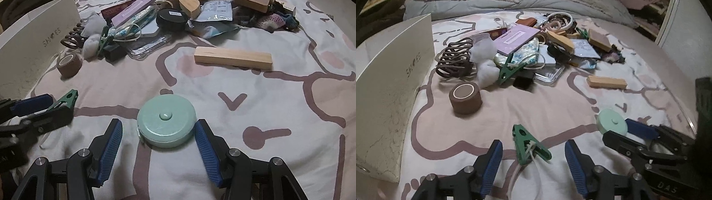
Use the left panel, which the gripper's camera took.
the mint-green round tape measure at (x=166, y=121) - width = 4.8 centimeters
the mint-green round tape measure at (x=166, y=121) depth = 11.9 centimeters
